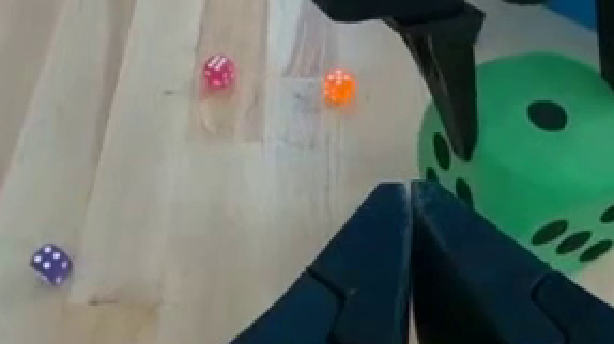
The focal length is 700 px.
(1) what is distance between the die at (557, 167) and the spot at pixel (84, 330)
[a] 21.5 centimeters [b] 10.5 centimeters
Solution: [a] 21.5 centimeters
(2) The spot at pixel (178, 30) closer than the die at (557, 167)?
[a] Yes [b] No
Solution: [b] No
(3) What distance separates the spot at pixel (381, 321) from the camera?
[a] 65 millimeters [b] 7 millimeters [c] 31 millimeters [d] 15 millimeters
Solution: [a] 65 millimeters
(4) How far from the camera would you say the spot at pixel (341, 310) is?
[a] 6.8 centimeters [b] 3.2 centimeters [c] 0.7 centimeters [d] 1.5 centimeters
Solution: [a] 6.8 centimeters
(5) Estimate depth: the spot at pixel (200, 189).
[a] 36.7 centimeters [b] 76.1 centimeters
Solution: [a] 36.7 centimeters
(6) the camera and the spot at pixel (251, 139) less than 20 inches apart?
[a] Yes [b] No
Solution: [a] Yes
